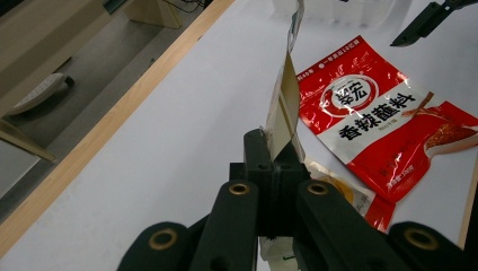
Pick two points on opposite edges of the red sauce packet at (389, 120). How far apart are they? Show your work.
Real size: about 20.3 cm
Edges: (325, 58), (430, 160)
Size in the image = sqrt((430 - 325)^2 + (160 - 58)^2) = 146 px
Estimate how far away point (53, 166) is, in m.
1.320
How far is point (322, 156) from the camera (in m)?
0.323
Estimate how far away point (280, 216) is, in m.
0.082
